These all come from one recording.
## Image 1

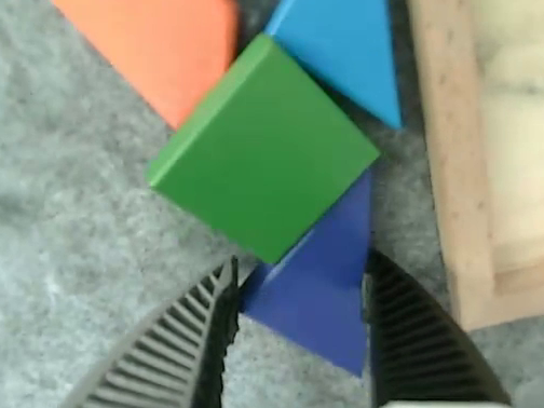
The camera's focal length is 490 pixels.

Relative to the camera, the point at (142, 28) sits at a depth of 9.2 cm.
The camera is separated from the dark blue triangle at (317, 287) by 11.5 cm.
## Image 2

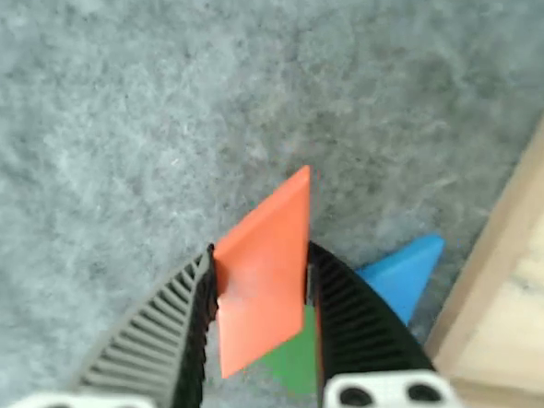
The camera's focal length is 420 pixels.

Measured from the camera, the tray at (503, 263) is 12.1 cm away.
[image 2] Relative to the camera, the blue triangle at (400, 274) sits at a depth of 12.5 cm.
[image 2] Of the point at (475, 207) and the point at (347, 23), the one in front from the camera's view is the point at (347, 23).
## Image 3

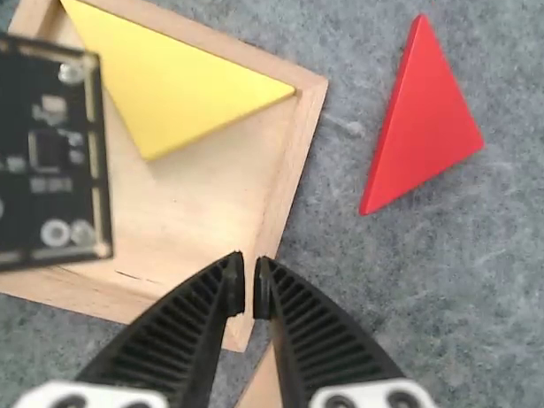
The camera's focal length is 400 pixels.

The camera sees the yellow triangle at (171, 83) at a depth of 16.3 cm.
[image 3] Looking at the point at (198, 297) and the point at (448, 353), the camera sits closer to the point at (198, 297).
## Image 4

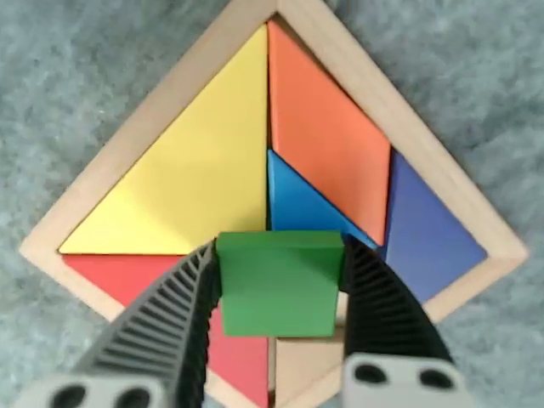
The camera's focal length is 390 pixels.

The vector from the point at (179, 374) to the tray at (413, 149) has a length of 7.5 cm.
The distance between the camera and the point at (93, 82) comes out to 9.4 cm.
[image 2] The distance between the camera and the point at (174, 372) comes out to 8.1 cm.
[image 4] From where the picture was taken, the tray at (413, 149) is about 9.7 cm away.
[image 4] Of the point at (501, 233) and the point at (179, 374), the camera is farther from the point at (501, 233).
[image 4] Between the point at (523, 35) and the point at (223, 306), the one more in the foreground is the point at (523, 35).
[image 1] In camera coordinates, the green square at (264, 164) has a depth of 9.6 cm.
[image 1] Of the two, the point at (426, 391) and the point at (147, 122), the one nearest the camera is the point at (426, 391).
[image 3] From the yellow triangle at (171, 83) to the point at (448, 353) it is 17.5 cm.
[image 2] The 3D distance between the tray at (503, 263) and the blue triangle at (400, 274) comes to 2.9 cm.
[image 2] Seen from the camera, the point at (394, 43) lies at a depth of 9.8 cm.
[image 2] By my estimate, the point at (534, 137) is 11.0 cm from the camera.
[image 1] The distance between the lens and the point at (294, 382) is 14.1 cm.
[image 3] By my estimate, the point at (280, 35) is 17.8 cm from the camera.
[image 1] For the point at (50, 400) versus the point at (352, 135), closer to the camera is the point at (352, 135).
